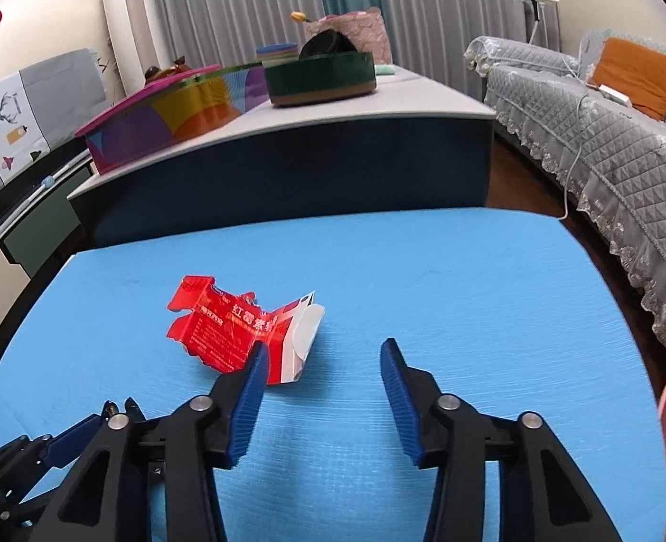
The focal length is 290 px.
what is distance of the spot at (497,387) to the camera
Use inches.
It's roughly 5.4 in from the lens.
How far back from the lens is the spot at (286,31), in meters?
The spot at (286,31) sits about 1.457 m away.
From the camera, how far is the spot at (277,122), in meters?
The spot at (277,122) sits about 0.248 m away.
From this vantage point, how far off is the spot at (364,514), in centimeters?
It's about 10.2 cm away.
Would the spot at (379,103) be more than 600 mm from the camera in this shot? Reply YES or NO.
NO.
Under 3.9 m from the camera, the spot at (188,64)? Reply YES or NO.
YES.
